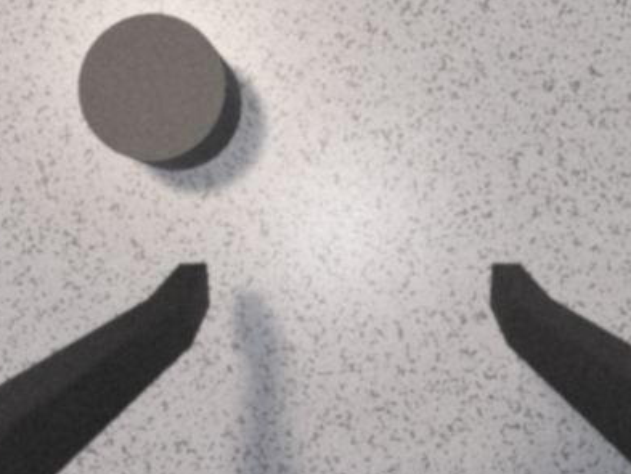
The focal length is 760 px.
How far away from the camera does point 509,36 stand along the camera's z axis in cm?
18.9

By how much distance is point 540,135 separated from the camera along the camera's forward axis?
188 mm

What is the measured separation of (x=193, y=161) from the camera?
0.186 metres

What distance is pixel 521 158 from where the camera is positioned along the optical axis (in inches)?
7.42

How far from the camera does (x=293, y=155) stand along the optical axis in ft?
0.634

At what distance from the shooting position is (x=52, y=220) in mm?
198

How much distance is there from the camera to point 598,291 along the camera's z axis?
0.186 m

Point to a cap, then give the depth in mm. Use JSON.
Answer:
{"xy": [159, 92], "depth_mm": 174}

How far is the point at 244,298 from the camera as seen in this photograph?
0.193m
